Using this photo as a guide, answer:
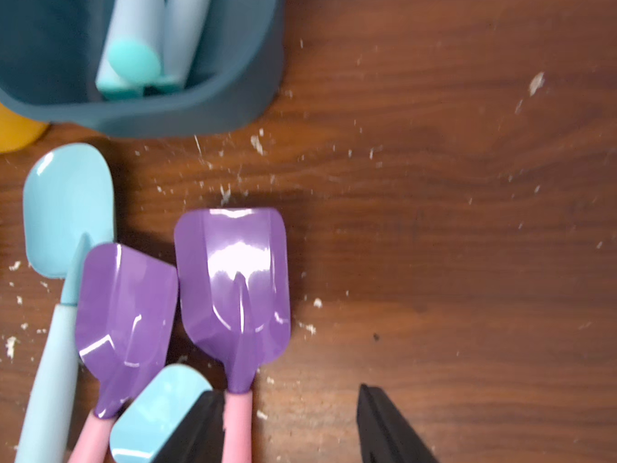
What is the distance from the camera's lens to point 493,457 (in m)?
0.176

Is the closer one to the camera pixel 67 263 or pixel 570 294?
pixel 570 294

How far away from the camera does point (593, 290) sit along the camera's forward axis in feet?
0.595

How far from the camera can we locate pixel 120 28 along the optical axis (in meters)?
0.157

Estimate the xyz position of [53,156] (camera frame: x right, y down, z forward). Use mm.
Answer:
(-175, -48, 193)

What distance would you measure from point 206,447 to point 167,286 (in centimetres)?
12.2

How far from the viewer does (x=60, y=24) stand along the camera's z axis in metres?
0.186

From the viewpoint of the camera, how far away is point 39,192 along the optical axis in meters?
0.199

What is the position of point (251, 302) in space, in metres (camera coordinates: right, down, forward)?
(-0.035, 0.040, 0.184)

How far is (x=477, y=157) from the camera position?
19.2 cm

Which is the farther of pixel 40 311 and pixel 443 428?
pixel 40 311

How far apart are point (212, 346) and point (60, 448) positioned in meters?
0.118

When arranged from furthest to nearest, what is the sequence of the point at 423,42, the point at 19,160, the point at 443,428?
1. the point at 19,160
2. the point at 423,42
3. the point at 443,428

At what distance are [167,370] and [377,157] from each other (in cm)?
17.8

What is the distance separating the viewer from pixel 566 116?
0.190m

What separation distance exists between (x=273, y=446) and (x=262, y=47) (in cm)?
20.4

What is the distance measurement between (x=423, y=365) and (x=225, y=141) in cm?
17.9

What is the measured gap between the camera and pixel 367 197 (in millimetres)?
196

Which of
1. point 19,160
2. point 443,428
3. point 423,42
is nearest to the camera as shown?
point 443,428

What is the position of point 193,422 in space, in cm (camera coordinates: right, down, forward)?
(-3.0, 4.6, 7.7)

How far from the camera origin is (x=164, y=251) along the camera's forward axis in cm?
20.5

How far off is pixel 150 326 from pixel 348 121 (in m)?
0.175

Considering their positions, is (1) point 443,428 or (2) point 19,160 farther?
(2) point 19,160
